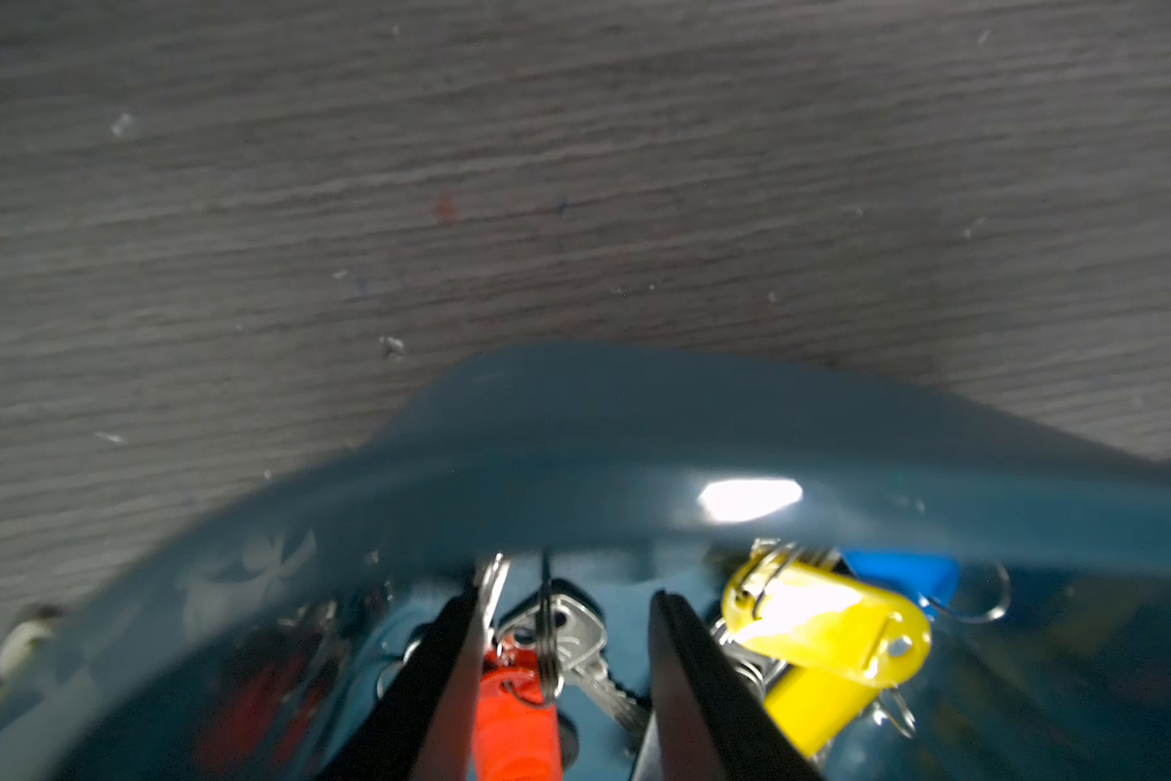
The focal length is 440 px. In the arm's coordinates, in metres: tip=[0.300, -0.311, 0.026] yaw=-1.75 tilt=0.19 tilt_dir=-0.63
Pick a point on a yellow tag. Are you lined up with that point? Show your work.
Yellow tag: at (820, 630)
Going straight down, the gripper lands at: (552, 595)
Gap right in the image ≈ 0.059 m
Gap up in the image ≈ -0.004 m
Image right, in the arm's axes = (cos(yaw), sin(yaw)) = (cos(-1.75), sin(-1.75)) = (-0.178, -0.984)
Image up, in the arm's axes = (-sin(yaw), cos(yaw)) = (0.984, -0.178)
Move = gap right × image right + gap up × image up = 0.059 × (-0.178, -0.984) + (-0.004) × (0.984, -0.178) = (-0.014, -0.057) m
Target = tip + move = (0.300, -0.311) + (-0.014, -0.057) = (0.286, -0.368) m
Length of the move = √((-0.014)² + (-0.057)²) = 0.059 m
Lined up (within 0.02 m)? 0.059 ≥ 0.02, so no
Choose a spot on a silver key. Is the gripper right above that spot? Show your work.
Silver key: at (574, 636)
Going straight down, the gripper lands at: (552, 595)
Gap right in the image ≈ 0.005 m
Gap up in the image ≈ -0.012 m
Image right, in the arm's axes = (cos(yaw), sin(yaw)) = (cos(-1.75), sin(-1.75)) = (-0.178, -0.984)
Image up, in the arm's axes = (-sin(yaw), cos(yaw)) = (0.984, -0.178)
Move = gap right × image right + gap up × image up = 0.005 × (-0.178, -0.984) + (-0.012) × (0.984, -0.178) = (-0.013, -0.003) m
Target = tip + move = (0.300, -0.311) + (-0.013, -0.003) = (0.287, -0.314) m
Length of the move = √((-0.013)² + (-0.003)²) = 0.013 m
Lined up (within 0.02 m)? 0.013 < 0.02, so yes
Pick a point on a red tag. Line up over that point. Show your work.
Red tag: at (516, 715)
Going straight down, the gripper lands at: (552, 595)
Gap right in the image ≈ -0.009 m
Gap up in the image ≈ -0.028 m
Image right, in the arm's axes = (cos(yaw), sin(yaw)) = (cos(-1.75), sin(-1.75)) = (-0.178, -0.984)
Image up, in the arm's axes = (-sin(yaw), cos(yaw)) = (0.984, -0.178)
Move = gap right × image right + gap up × image up = -0.009 × (-0.178, -0.984) + (-0.028) × (0.984, -0.178) = (-0.026, 0.014) m
Target = tip + move = (0.300, -0.311) + (-0.026, 0.014) = (0.274, -0.297) m
Length of the move = √((-0.026)² + 0.014²) = 0.030 m
Lined up before moving (within 0.02 m)? 0.030 ≥ 0.02, so no
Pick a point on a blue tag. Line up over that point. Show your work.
Blue tag: at (901, 575)
Going straight down, the gripper lands at: (552, 595)
Gap right in the image ≈ 0.077 m
Gap up in the image ≈ 0.008 m
Image right, in the arm's axes = (cos(yaw), sin(yaw)) = (cos(-1.75), sin(-1.75)) = (-0.178, -0.984)
Image up, in the arm's axes = (-sin(yaw), cos(yaw)) = (0.984, -0.178)
Move = gap right × image right + gap up × image up = 0.077 × (-0.178, -0.984) + 0.008 × (0.984, -0.178) = (-0.006, -0.077) m
Target = tip + move = (0.300, -0.311) + (-0.006, -0.077) = (0.294, -0.388) m
Length of the move = √((-0.006)² + (-0.077)²) = 0.077 m
Lined up before moving (within 0.02 m)? 0.077 ≥ 0.02, so no
